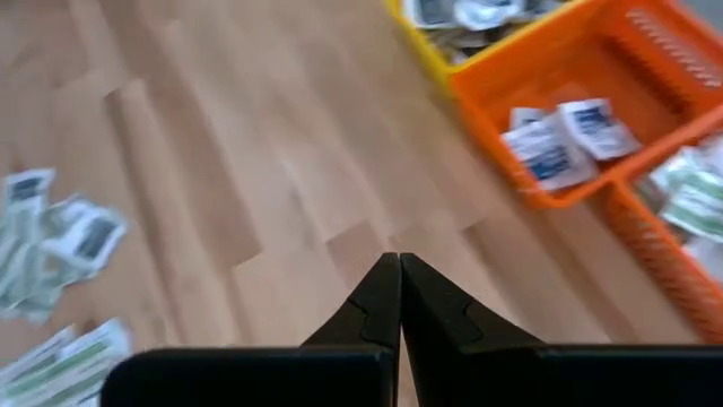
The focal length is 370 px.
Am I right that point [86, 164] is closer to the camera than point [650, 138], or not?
Nope.
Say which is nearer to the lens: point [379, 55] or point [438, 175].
Point [438, 175].
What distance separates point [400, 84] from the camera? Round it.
~32 centimeters.
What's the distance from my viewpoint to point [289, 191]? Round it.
~30 centimeters.
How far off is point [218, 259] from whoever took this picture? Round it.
~29 centimeters.
